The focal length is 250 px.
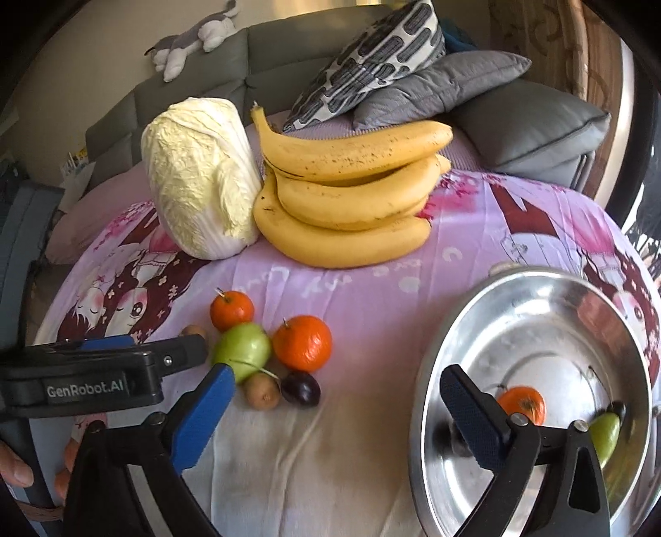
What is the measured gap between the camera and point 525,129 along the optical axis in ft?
0.883

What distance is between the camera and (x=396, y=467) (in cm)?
12.5

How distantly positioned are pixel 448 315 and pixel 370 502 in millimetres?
129

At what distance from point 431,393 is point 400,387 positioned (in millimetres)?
35

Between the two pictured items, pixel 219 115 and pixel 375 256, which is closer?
pixel 219 115

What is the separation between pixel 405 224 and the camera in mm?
225

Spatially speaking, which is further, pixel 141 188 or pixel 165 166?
pixel 141 188

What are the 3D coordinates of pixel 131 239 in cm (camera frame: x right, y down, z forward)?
(-36.0, -9.2, 33.5)

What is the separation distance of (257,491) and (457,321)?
17.1 centimetres

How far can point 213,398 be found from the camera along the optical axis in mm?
86

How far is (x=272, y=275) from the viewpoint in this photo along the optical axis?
23.1cm

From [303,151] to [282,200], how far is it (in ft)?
0.154

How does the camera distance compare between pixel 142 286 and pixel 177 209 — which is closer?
pixel 177 209

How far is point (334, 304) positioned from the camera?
0.208 metres

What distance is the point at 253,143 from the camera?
1.703 ft

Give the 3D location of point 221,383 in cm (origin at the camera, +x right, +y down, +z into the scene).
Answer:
(-4.8, 3.9, 9.5)

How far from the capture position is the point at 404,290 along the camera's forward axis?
20.4 centimetres
